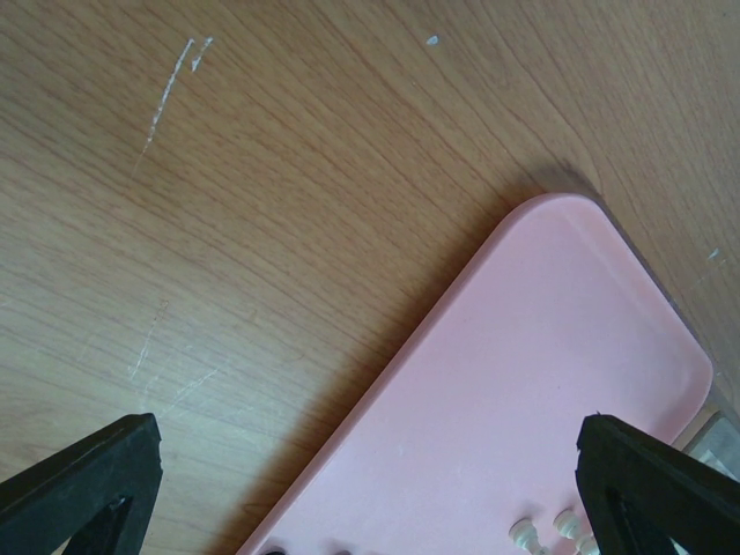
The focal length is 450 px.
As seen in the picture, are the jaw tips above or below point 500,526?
above

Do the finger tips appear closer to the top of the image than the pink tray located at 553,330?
no

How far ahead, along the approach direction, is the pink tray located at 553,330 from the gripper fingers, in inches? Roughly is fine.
about 5in

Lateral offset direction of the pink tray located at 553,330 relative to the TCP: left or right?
right

